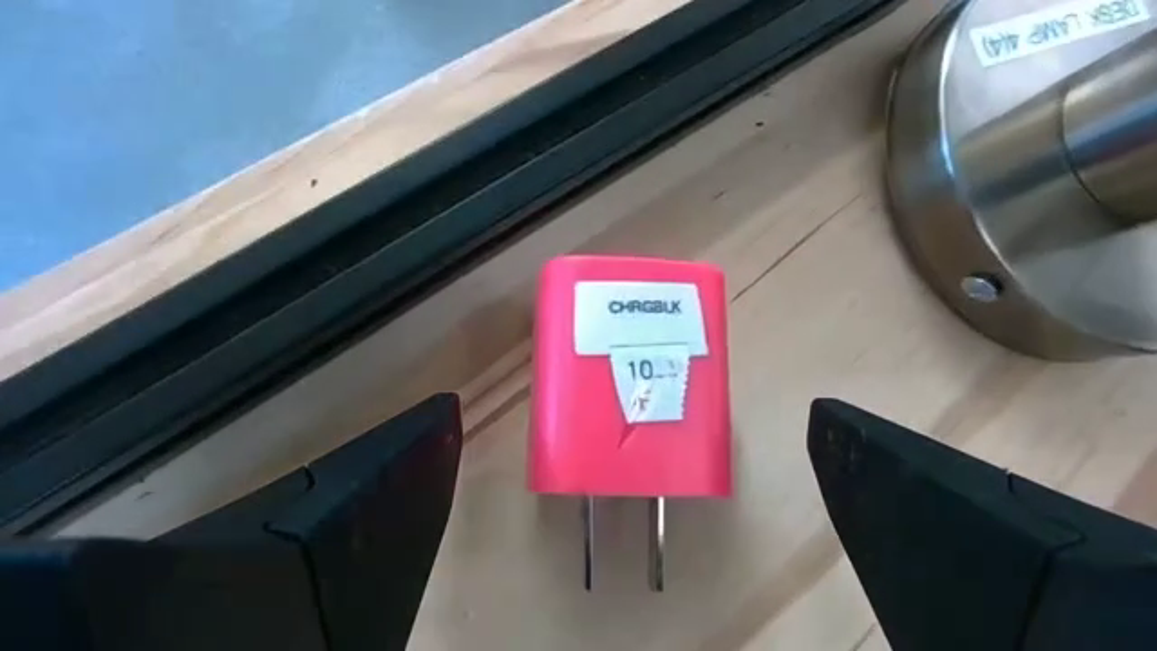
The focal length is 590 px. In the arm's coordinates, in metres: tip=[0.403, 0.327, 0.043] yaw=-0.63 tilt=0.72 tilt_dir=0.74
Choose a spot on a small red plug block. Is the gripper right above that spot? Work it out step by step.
Small red plug block: at (630, 380)
Going straight down, the gripper lands at: (635, 433)
Gap right in the image ≈ -0.007 m
Gap up in the image ≈ 0.004 m
Image right, in the arm's axes = (cos(yaw), sin(yaw)) = (cos(-0.63), sin(-0.63)) = (0.808, -0.589)
Image up, in the arm's axes = (-sin(yaw), cos(yaw)) = (0.589, 0.808)
Move = gap right * image right + gap up * image up = -0.007 * (0.808, -0.589) + 0.004 * (0.589, 0.808) = (-0.003, 0.007) m
New position = tip + move = (0.403, 0.327) + (-0.003, 0.007) = (0.400, 0.334) m
Length of the move = sqrt((-0.003)^2 + 0.007^2) = 0.008 m
Lined up (within 0.02 m)? 0.008 < 0.02, so yes
